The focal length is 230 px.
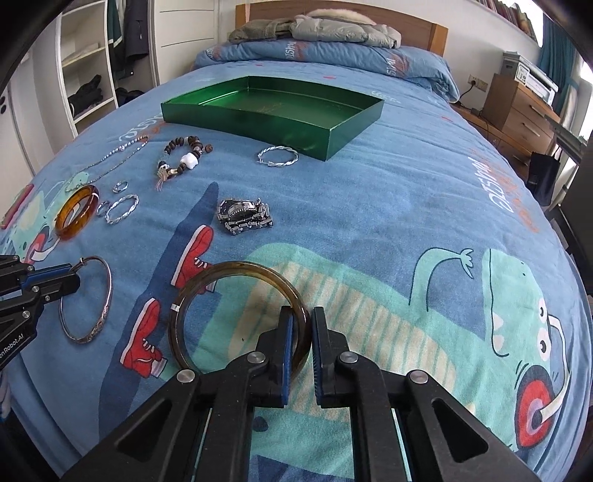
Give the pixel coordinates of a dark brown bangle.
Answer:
(208, 282)

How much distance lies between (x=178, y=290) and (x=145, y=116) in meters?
0.454

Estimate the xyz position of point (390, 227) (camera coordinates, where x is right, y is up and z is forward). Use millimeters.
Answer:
(66, 19, 161)

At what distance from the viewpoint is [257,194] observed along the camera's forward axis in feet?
0.568

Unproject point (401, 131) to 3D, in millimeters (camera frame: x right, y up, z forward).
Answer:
(154, 187, 293)

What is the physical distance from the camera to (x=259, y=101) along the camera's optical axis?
1.077 feet

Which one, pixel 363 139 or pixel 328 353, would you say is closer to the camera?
pixel 328 353

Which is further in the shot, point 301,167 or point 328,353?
point 301,167

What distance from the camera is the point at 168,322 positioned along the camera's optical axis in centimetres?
10.5

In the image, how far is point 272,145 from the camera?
8.77 inches

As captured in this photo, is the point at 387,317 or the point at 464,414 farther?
the point at 387,317

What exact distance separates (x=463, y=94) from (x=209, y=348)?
205.5cm

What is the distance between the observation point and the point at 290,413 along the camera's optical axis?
9.1cm

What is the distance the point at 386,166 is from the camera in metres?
0.213

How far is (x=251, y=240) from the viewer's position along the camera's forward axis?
0.147 metres

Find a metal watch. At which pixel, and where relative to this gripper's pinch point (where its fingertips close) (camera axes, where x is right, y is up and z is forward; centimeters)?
(245,215), offset (-3.9, 6.1, 1.9)

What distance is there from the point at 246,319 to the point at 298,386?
0.152ft

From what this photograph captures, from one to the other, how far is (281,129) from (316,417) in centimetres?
23.7

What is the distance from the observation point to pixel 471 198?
198 mm
